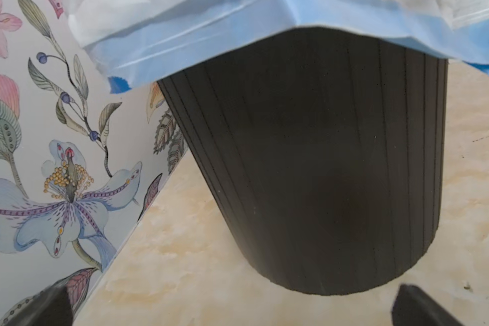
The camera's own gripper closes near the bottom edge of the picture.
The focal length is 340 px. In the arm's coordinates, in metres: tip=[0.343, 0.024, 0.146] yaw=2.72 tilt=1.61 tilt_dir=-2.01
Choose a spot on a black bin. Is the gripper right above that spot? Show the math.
Black bin: pixel (309, 117)
Where the gripper would land: below the picture
Offset right in the picture ~ 0.041 m
Offset up in the picture ~ 0.083 m
Picture right, in the arm's axes = (cos(yaw), sin(yaw)) = (cos(2.72), sin(2.72)) = (-0.912, 0.409)
Picture up, in the arm's axes = (-sin(yaw), cos(yaw)) = (-0.409, -0.912)
Move = offset right * picture right + offset up * picture up = 0.041 * (-0.912, 0.409) + 0.083 * (-0.409, -0.912) = (-0.071, -0.059) m
New position = tip + move = (0.343, 0.024) + (-0.071, -0.059) = (0.272, -0.035) m
Length of the move = sqrt((-0.071)**2 + (-0.059)**2) = 0.092 m
Lined up (within 0.02 m)? 0.092 >= 0.02, so no
